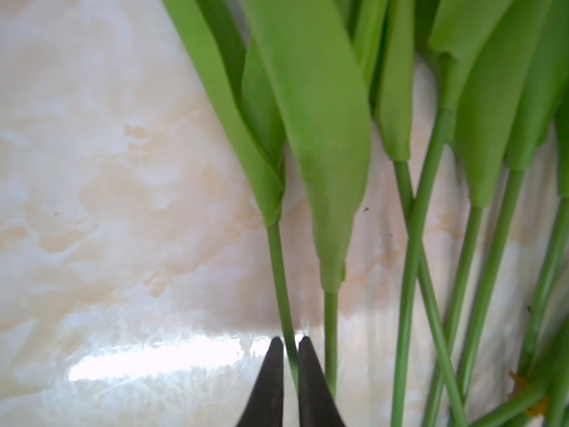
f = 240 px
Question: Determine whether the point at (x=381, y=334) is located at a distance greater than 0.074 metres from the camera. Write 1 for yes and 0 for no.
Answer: 1

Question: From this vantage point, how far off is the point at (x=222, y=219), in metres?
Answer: About 0.09 metres from the camera.

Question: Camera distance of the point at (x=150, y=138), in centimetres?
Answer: 8 centimetres, roughly.

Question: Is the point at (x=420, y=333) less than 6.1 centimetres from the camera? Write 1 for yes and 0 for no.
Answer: 0

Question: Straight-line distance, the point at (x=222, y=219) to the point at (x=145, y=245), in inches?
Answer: Close to 1 inch.

